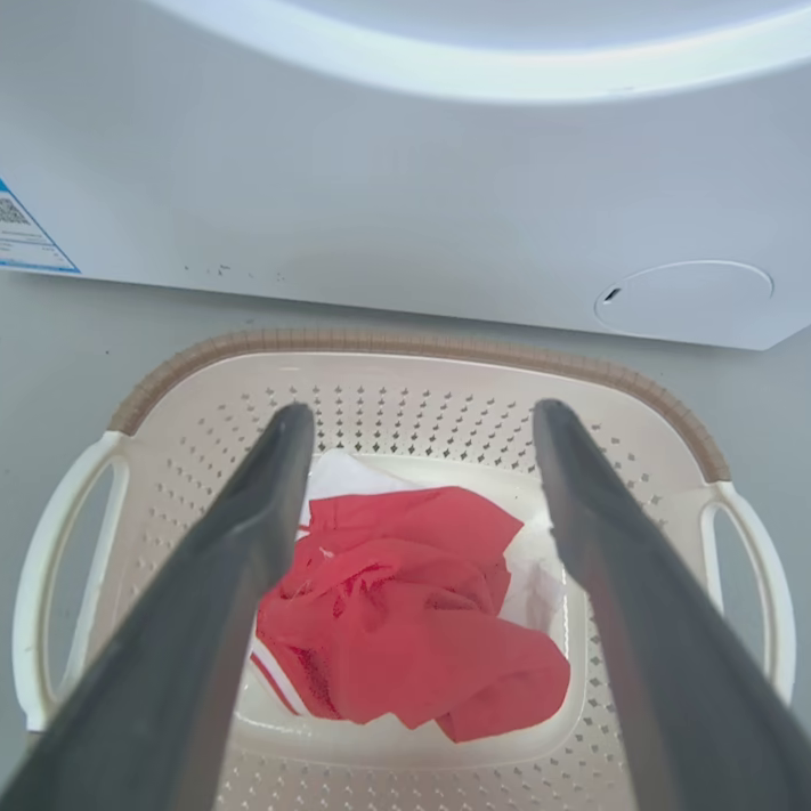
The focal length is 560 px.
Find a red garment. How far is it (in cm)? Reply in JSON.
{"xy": [387, 638], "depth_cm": 26.4}
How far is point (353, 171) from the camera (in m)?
0.286
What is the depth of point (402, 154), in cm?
27.3
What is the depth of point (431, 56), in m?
0.233
